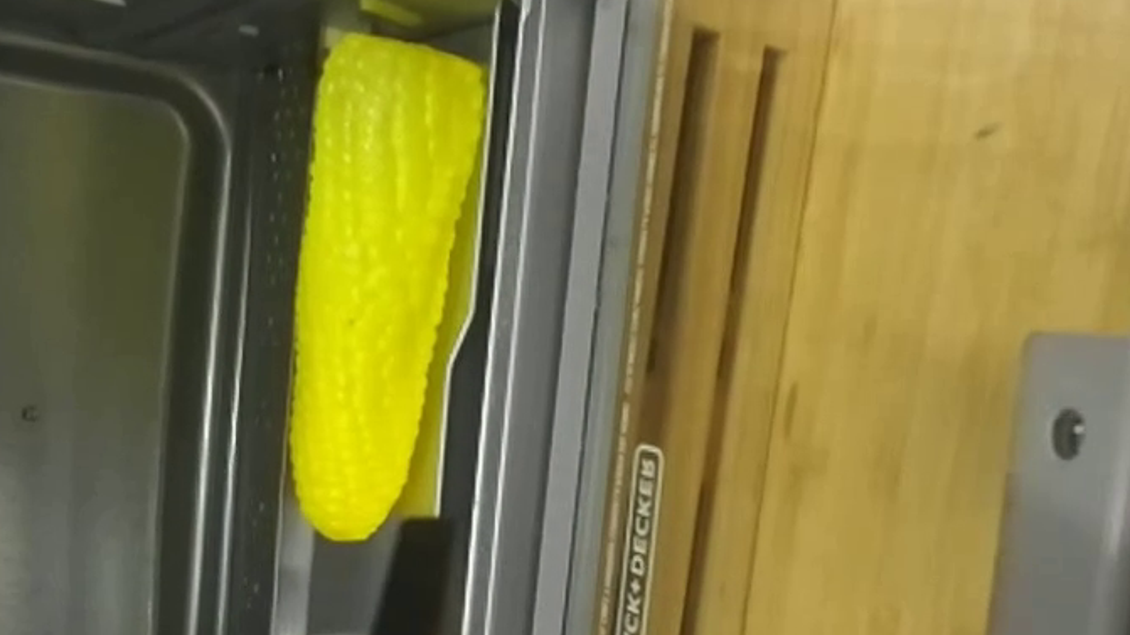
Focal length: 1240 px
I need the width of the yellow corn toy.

4.7 centimeters

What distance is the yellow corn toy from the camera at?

35.4 centimeters

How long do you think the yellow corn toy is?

15.6 centimeters

